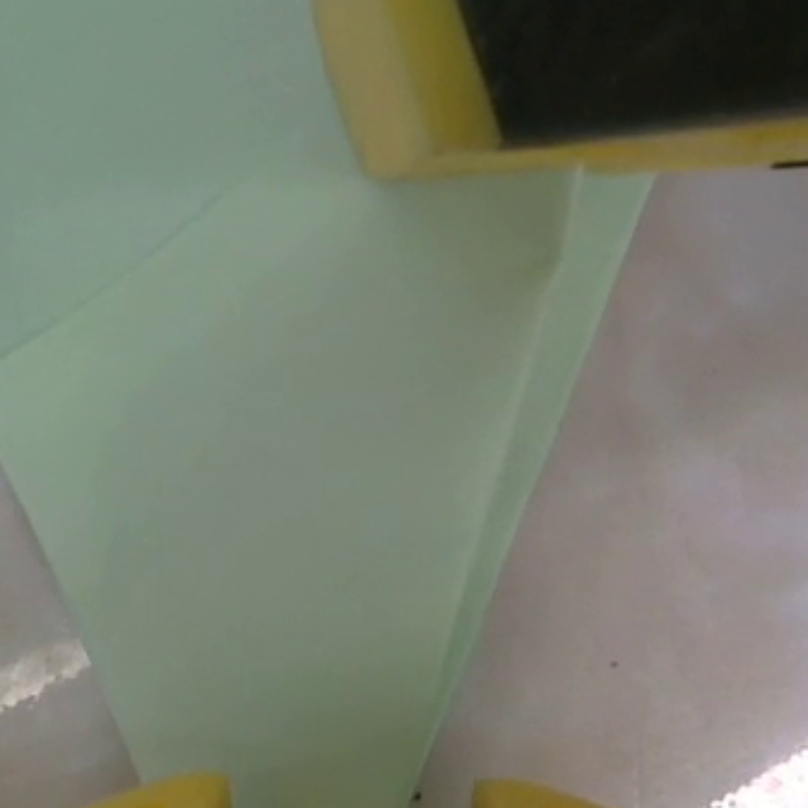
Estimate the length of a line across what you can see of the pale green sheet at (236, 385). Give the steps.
Actual size ≈ 8.4 cm
Endpoints: (13, 483), (639, 210)
Size in pixels = √((639 − 13)² + (483 − 210)²) = 683 px
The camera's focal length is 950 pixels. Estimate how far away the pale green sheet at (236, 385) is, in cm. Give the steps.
Depth = focal length × actual size / size in pixels = 950 × 8.4 / 683 = 11.7 cm
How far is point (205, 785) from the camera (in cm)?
8.7
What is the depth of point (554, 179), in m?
0.12
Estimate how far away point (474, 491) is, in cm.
11.5
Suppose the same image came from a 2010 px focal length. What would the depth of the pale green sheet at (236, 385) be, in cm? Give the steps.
Depth = focal length × actual size / size in pixels = 2010 × 8.4 / 683 = 24.7 cm
